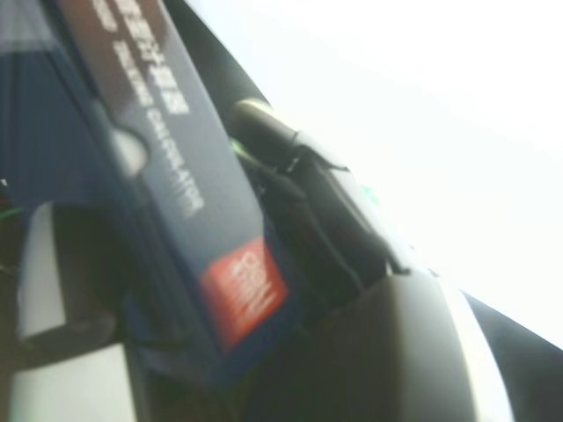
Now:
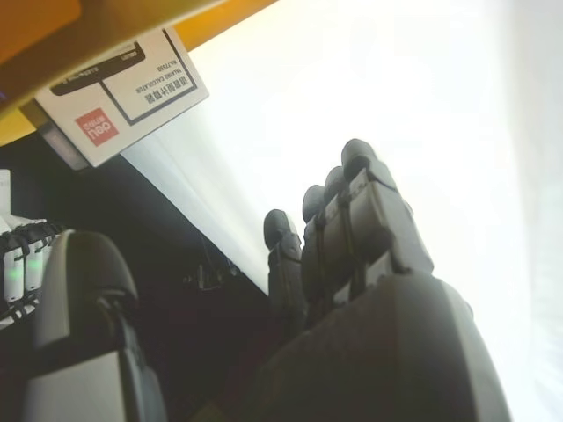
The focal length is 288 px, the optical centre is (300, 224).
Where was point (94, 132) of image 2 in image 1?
moved
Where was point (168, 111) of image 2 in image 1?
out of view
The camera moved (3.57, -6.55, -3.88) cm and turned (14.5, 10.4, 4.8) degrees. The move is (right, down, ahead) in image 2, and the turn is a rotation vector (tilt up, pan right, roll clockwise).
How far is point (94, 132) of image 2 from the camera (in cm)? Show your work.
Same point in image 1: it moved, so can't triangulate
Depth by eye ≈ 17.6 cm
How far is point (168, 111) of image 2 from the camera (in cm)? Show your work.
Same point in image 1: out of view, so can't triangulate
Depth by eye ≈ 21.2 cm
